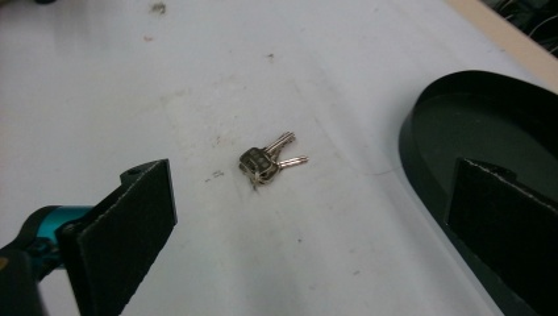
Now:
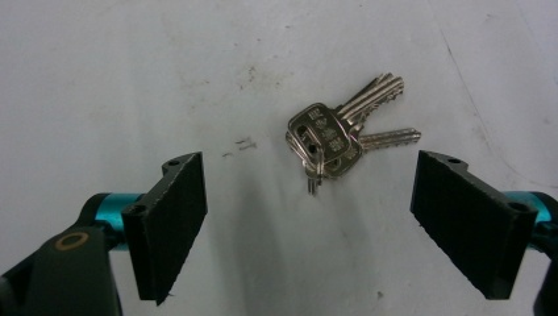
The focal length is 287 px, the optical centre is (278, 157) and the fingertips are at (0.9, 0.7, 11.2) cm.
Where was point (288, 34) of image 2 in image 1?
[236, 120]
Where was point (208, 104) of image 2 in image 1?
[195, 156]
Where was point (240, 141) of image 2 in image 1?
[214, 173]
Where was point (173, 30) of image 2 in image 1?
[173, 122]
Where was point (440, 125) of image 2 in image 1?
[317, 153]
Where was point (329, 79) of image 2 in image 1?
[259, 138]
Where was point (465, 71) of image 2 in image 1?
[325, 128]
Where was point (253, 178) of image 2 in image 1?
[224, 190]
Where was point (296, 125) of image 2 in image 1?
[244, 158]
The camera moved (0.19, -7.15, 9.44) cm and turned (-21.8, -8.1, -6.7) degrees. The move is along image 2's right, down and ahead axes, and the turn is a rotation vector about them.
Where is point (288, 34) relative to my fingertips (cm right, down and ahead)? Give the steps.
Same point in image 1: (236, 120)
Lens distortion: small
With the camera's turn undone = (236, 120) rotated by (21.8, 8.1, 6.7) degrees = (287, -5)
Parallax in y = -5 - 34 = -39 px
Pixels from centre = -5 - 157 = -162 px
Depth = (focal length × move down - pixels from centre × move ahead) / parallax = (287 × (-7.15) - (-162) × 9.44) / (-39) = (-2052.05 - (-1529.28)) / (-39) = -522.77 / (-39) = 13.4 cm
Right of the camera = (x - centre x) × depth / focal length = (288 - 278) × 13.4 / 287 = 0.5 cm
Down from the camera = (y - centre y) × depth / focal length = (34 - 157) × 13.4 / 287 = -5.7 cm
Offset = (right, down, depth) - fingertips = (0.5, -5.7, 13.4) - (0.9, 0.7, 11.2) = (-0.4, -6.4, 2.2) cm
Between the fingers? no
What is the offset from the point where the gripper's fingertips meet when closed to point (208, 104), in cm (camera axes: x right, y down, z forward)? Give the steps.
Same point in image 1: (195, 156)
Lens distortion: small
With the camera's turn undone = (195, 156) rotated by (21.8, 8.1, 6.7) degrees = (240, 35)
Parallax in y = 35 - 104 = -69 px
Pixels from centre = 35 - 157 = -122 px
Depth = (focal length × move down - pixels from centre × move ahead) / parallax = (287 × (-7.15) - (-122) × 9.44) / (-69) = (-2052.05 - (-1151.68)) / (-69) = -900.37 / (-69) = 13.0 cm
Right of the camera = (x - centre x) × depth / focal length = (208 - 278) × 13.0 / 287 = -3.2 cm
Down from the camera = (y - centre y) × depth / focal length = (104 - 157) × 13.0 / 287 = -2.4 cm
Offset = (right, down, depth) - fingertips = (-3.2, -2.4, 13.0) - (0.9, 0.7, 11.2) = (-4.1, -3.1, 1.8) cm
Between the fingers? no
